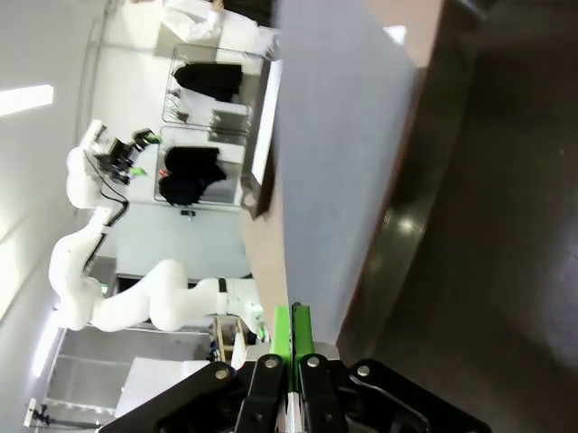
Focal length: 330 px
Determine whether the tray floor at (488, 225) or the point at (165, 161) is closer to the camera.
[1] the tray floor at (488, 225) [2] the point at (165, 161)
1
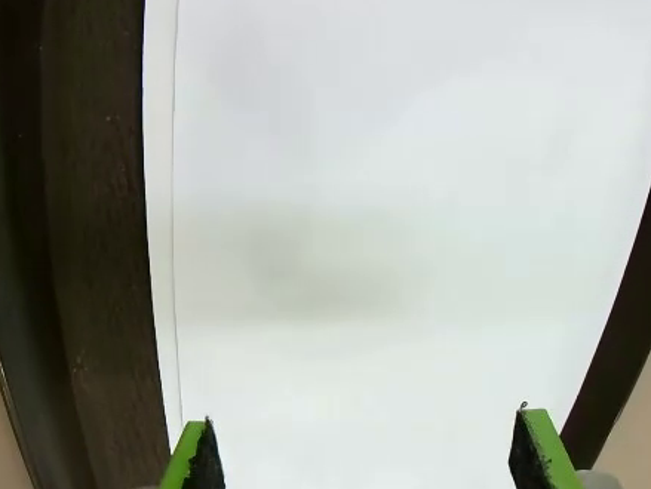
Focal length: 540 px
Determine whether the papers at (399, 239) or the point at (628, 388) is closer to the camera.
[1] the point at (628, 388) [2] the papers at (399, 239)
2
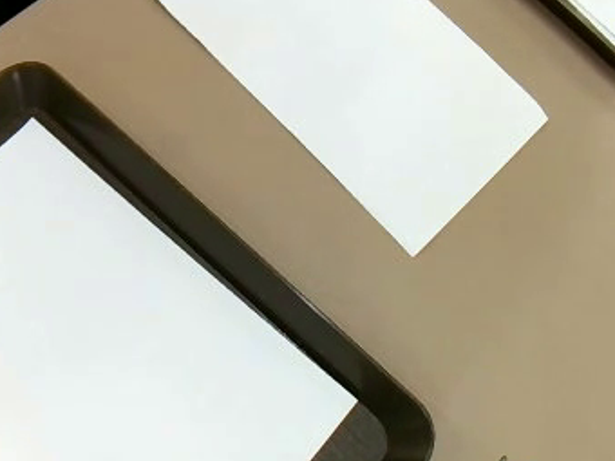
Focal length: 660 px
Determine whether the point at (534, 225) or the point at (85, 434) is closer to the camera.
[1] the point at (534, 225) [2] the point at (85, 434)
2
